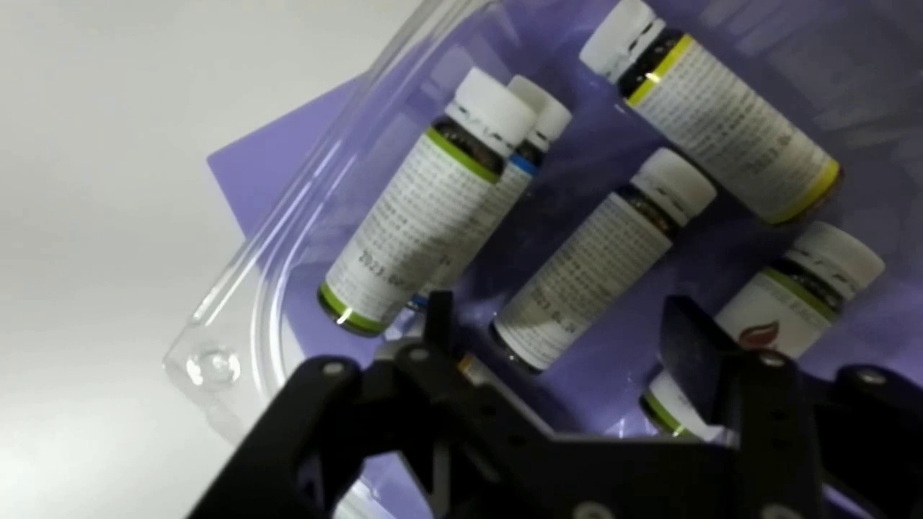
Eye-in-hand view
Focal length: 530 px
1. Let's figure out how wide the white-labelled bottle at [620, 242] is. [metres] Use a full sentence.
In reality, the white-labelled bottle at [620, 242] is 0.022 m wide.
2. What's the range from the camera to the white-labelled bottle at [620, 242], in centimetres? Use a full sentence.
In this image, the depth of the white-labelled bottle at [620, 242] is roughly 15.0 cm.
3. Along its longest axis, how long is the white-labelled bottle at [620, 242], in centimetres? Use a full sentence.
The estimated length of the white-labelled bottle at [620, 242] is 7.7 cm.
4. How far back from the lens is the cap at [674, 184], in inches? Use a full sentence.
The distance from the camera to the cap at [674, 184] is 5.7 in.
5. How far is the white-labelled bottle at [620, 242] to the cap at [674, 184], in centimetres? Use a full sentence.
A straight line from the white-labelled bottle at [620, 242] to the cap at [674, 184] would be 2.1 cm long.
